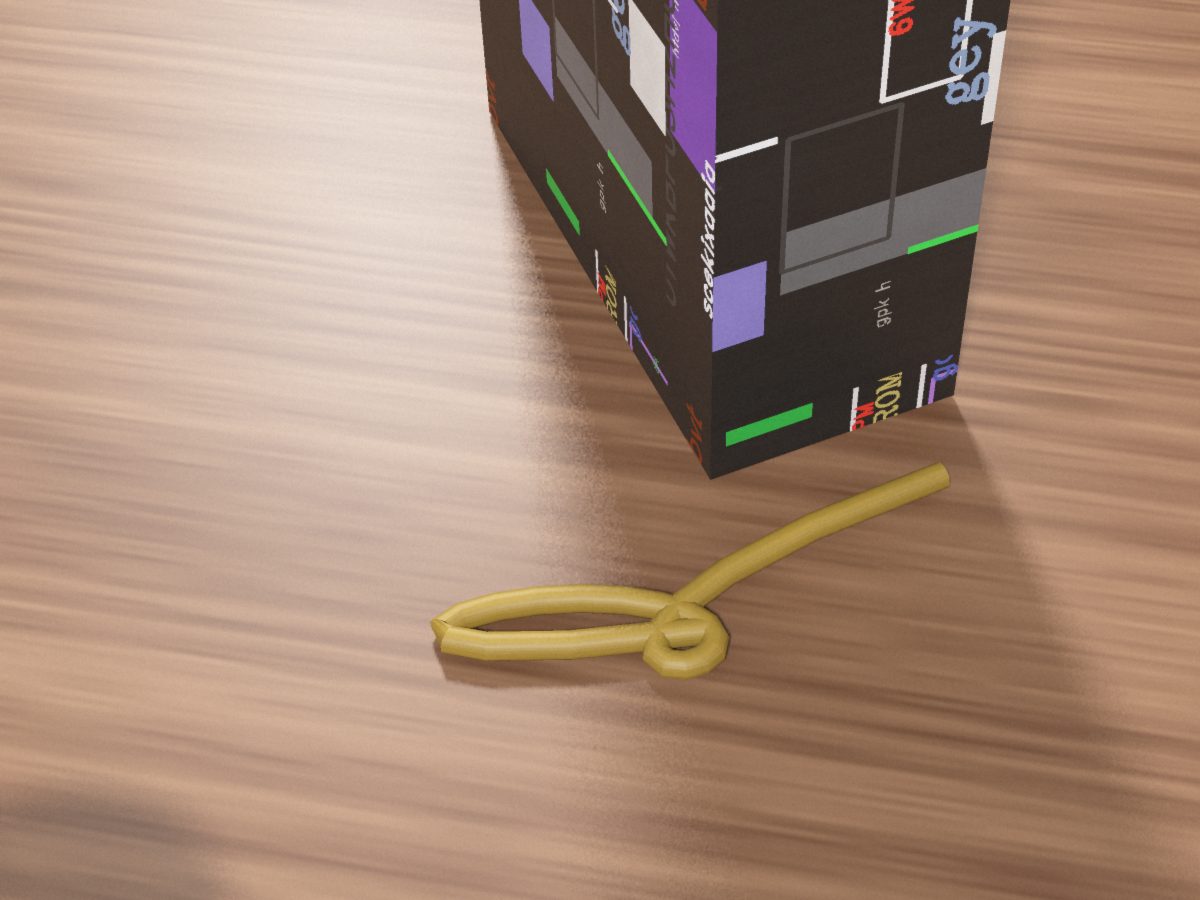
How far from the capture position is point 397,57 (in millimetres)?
598

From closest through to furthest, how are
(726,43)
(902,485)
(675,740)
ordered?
(726,43) < (675,740) < (902,485)

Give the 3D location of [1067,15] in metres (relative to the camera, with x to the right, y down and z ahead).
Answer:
(0.131, -0.122, 0.602)

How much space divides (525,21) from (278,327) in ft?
0.32

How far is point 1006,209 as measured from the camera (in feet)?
1.81

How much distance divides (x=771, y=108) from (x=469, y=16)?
0.699 ft

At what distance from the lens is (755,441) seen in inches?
19.32

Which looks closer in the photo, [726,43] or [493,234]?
[726,43]

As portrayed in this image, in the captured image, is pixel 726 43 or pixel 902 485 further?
pixel 902 485

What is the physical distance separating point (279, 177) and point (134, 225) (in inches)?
1.57

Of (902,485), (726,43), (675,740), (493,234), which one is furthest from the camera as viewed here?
(493,234)

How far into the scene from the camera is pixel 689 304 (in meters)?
0.47

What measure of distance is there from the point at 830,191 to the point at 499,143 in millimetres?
155

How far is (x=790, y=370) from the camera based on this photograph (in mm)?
477

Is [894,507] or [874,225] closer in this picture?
[874,225]

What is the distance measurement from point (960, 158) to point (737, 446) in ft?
0.28

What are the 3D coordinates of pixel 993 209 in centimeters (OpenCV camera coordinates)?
(10.1, -6.2, 55.1)

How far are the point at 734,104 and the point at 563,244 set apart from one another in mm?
141

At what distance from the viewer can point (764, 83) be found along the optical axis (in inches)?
16.16

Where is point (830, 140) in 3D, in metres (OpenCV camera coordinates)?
(0.046, -0.062, 0.429)

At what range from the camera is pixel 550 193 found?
0.55m

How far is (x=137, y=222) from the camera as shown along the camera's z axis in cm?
55.8

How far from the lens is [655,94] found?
442 mm
